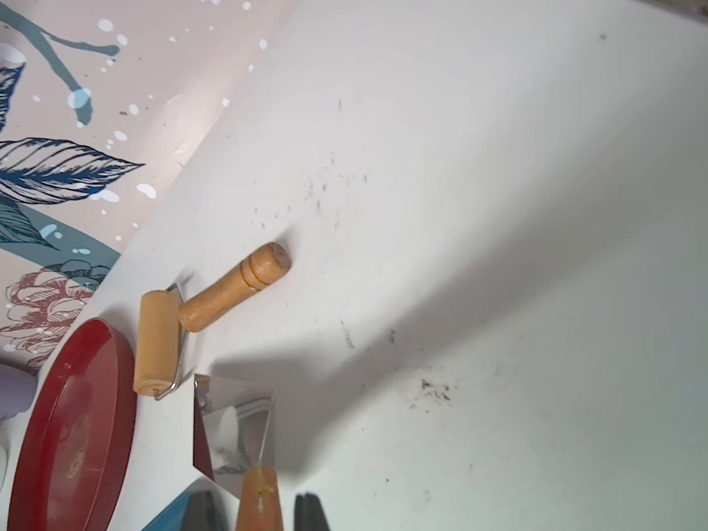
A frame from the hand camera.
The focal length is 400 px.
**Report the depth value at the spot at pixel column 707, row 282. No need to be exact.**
Approximately 18 centimetres.

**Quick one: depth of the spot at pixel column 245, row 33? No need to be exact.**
Close to 48 centimetres.

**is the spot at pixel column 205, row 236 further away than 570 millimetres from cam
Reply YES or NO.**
NO

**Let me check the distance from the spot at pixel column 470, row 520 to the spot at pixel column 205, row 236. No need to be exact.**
Close to 35 centimetres.

